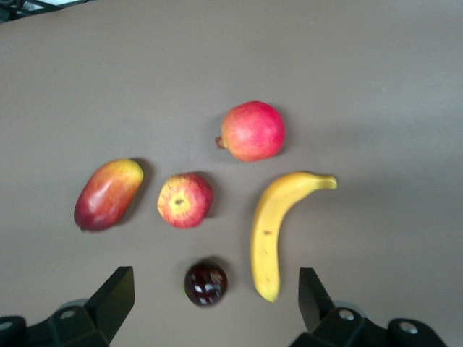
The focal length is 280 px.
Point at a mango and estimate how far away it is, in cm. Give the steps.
Pixel: (107, 194)
Endpoints: (86, 231), (129, 159)
Apparent size = sqrt((129 - 86)^2 + (231 - 159)^2) = 84 px
Real size: about 11.7 cm
Distance from the camera = focal length * real size / apparent size = 280 * 11.7 / 84 = 39.0 cm
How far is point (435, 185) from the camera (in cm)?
36.9
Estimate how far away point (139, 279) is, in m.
0.433
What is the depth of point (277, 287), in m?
0.380
